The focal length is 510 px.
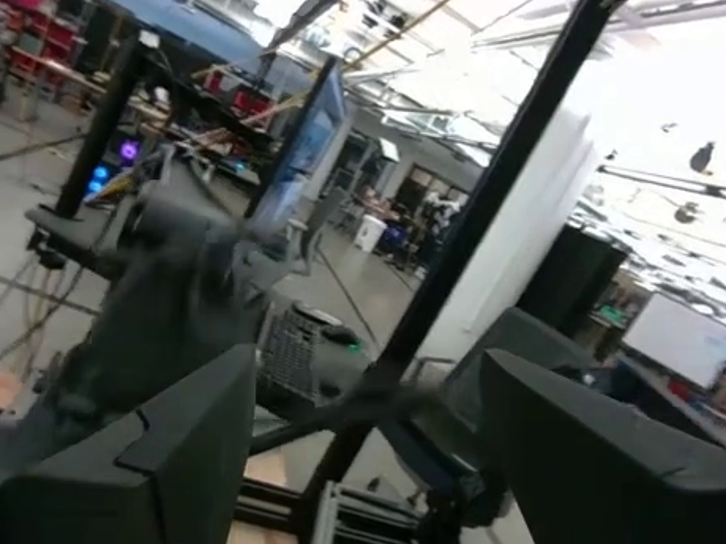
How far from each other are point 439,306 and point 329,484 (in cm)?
32.1

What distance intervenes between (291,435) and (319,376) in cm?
39.6

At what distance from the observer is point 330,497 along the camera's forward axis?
0.754 meters

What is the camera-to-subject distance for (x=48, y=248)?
1.058m

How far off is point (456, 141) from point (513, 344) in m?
3.437

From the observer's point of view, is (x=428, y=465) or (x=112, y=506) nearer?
(x=112, y=506)

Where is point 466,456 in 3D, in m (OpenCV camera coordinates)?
(0.397, 0.717, 2.004)

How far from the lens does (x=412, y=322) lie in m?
0.711

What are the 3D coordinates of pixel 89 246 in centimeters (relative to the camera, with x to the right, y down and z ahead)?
(-55.8, -5.2, 99.8)

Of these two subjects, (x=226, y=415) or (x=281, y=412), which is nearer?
(x=226, y=415)

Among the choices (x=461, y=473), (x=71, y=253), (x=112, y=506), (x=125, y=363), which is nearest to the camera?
(x=112, y=506)

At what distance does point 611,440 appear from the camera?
6.8 centimetres

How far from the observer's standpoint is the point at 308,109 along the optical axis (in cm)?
100.2

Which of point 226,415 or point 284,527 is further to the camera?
point 284,527

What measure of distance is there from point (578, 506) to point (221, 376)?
59 millimetres

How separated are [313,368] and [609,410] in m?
1.098

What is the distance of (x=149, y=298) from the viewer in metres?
0.255

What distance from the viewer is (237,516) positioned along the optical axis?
0.736 meters

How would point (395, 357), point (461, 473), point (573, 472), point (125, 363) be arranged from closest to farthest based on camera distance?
point (573, 472) < point (125, 363) < point (395, 357) < point (461, 473)

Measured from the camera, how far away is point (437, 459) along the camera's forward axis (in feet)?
6.373

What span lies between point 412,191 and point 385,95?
100.9 cm

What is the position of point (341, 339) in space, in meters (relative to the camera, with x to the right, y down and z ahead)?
(-0.062, 0.190, 1.429)

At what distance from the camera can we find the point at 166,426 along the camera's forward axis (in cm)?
6.7
